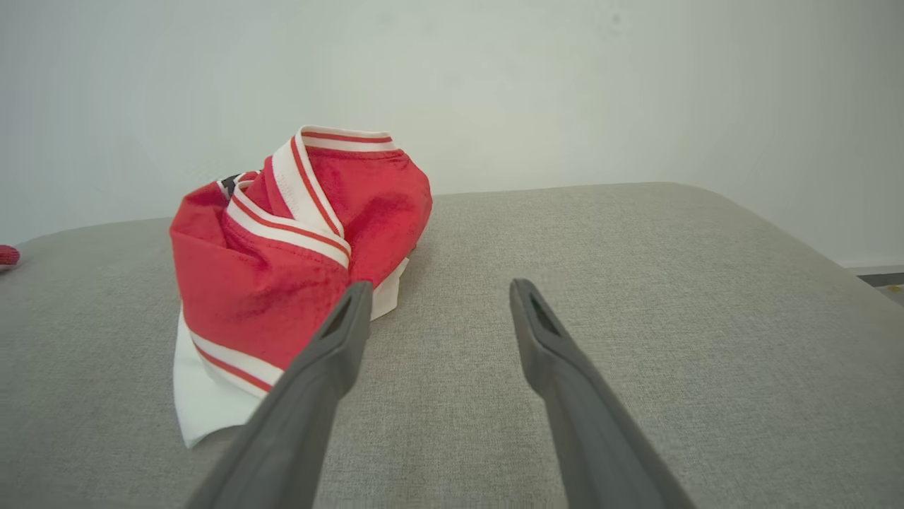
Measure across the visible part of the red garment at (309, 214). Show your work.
Physical size ≈ 17.5 cm
Opposite edges: (189, 329), (389, 138)
Apparent size = sqrt((389 - 189)^2 + (329 - 138)^2) = 277 px
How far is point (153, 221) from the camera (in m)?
0.454
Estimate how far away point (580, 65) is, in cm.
52.2
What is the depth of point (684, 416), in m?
0.184
